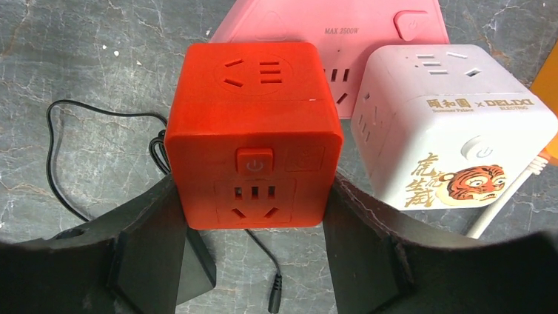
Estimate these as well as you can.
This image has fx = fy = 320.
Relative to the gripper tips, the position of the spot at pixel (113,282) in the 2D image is lower.
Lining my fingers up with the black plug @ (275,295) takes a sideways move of 13 mm to the right.
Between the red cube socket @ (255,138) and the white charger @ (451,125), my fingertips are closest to the red cube socket.
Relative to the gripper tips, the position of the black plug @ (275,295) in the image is lower.
